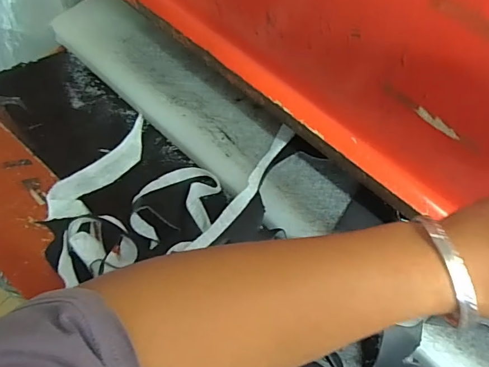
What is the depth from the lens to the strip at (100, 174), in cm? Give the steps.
Edges: (46, 219), (142, 141)
True span across the line of sight ≈ 15.1 cm
Span in pixels = √((142 - 46)² + (219 - 141)²) = 124 px
Focal length ≈ 420 px
Depth = focal length · true span / span in pixels = 420 · 15.1 / 124 = 51.1 cm
